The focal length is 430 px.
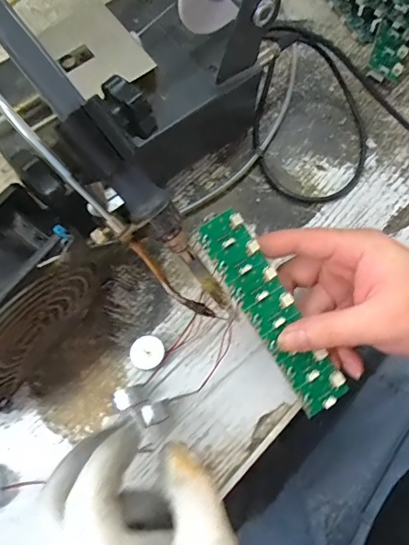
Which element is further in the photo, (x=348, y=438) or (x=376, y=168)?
(x=348, y=438)

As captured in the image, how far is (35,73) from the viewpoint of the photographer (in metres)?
0.183

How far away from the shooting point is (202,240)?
0.902 feet

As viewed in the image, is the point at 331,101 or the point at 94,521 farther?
the point at 331,101

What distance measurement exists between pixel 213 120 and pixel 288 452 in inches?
12.19

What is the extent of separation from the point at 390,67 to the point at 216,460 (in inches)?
13.48

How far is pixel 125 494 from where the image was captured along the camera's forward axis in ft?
0.810

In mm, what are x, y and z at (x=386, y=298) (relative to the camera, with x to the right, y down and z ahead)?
(104, 15, 249)

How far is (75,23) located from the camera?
0.901 feet

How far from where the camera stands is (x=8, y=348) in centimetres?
24.4

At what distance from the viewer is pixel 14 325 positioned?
23.6 cm

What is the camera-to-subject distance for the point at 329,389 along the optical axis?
0.901 feet

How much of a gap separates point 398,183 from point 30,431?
339mm

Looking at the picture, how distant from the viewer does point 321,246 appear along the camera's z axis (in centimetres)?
26.6

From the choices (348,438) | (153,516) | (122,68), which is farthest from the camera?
(348,438)

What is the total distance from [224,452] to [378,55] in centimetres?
34.1

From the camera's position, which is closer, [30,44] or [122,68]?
[30,44]

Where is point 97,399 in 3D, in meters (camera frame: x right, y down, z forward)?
(-0.076, 0.090, 0.307)

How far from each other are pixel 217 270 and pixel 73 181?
0.106 metres

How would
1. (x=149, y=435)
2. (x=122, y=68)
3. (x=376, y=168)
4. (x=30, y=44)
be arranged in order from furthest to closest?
(x=376, y=168), (x=149, y=435), (x=122, y=68), (x=30, y=44)

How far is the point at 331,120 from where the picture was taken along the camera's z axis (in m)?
0.372

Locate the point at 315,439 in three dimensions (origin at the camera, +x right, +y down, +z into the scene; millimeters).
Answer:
(106, 159, 413)
